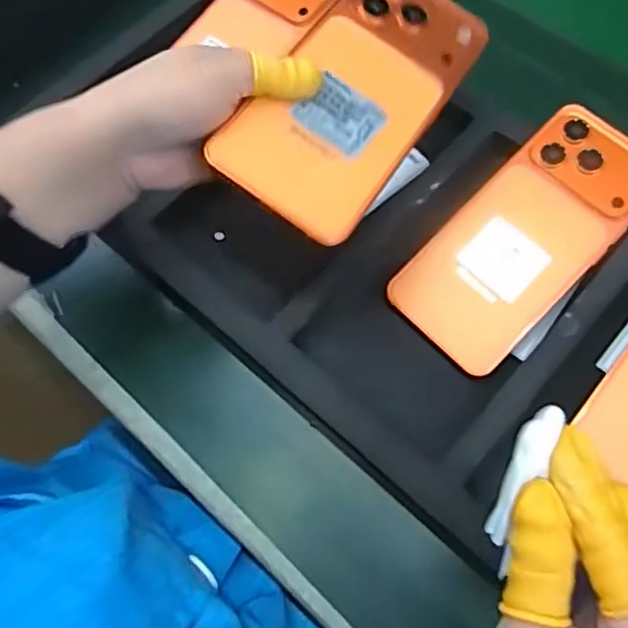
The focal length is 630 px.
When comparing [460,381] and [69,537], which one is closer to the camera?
[69,537]

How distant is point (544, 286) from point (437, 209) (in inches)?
3.00

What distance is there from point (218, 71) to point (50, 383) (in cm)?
69.7

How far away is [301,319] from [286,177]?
8.5 centimetres

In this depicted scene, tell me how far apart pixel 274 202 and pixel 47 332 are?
18.8cm

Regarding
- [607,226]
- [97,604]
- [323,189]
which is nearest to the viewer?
[97,604]

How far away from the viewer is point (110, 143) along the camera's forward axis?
284 mm

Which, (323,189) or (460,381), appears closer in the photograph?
(323,189)

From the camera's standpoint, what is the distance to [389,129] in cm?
29.8

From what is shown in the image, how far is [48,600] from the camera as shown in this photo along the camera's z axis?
0.748 feet

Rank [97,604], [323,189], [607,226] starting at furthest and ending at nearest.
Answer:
[607,226], [323,189], [97,604]

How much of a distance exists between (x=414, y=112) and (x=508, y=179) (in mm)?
83

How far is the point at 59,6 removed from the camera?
1.515 feet

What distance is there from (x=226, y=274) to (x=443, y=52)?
17.5 centimetres

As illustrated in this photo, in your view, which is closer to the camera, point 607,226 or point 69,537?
point 69,537

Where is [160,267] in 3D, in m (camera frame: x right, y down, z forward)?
(-0.085, -0.028, 0.369)

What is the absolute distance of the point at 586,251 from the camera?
1.071ft

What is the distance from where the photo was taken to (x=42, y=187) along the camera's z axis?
285 mm

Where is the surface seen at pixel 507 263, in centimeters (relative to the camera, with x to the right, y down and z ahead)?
(10.9, -2.9, 33.8)

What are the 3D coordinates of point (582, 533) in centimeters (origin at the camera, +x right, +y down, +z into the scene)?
(8.1, 6.5, 18.2)

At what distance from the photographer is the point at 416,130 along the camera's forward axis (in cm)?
30.3

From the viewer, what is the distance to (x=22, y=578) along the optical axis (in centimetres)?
22.8

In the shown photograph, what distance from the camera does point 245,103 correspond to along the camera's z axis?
0.291 m
